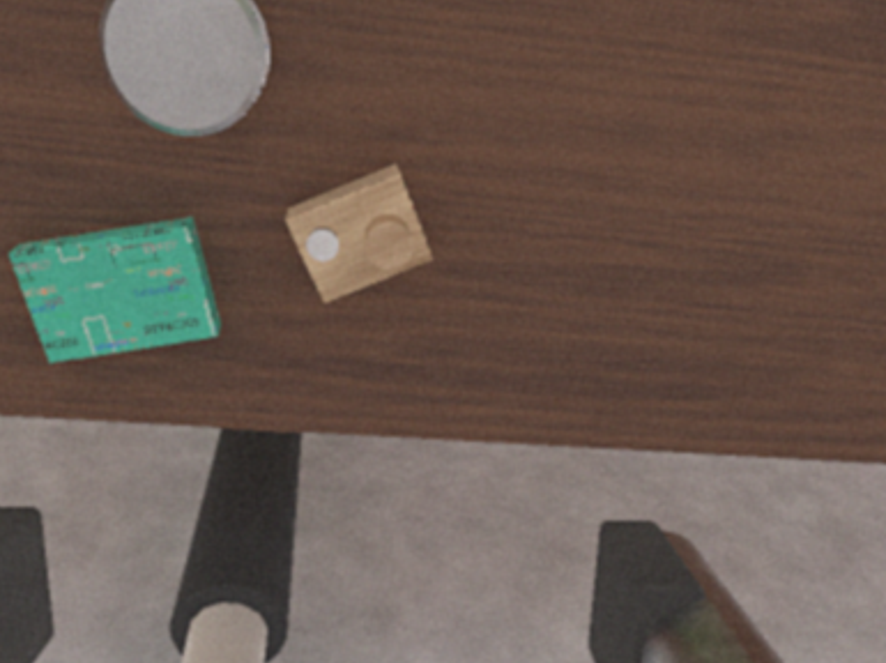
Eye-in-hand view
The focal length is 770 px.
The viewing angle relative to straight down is 24 degrees.
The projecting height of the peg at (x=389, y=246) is 0.019 m.
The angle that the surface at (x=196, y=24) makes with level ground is 0 degrees.
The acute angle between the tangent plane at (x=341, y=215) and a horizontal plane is 1 degree.
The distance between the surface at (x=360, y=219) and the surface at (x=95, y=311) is 0.172 m.
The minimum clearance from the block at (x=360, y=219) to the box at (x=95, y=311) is 0.058 m.
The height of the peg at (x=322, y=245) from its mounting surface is 0.008 m.
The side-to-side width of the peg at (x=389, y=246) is 0.028 m.
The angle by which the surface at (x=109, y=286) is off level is 0 degrees.
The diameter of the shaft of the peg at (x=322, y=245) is 0.019 m.
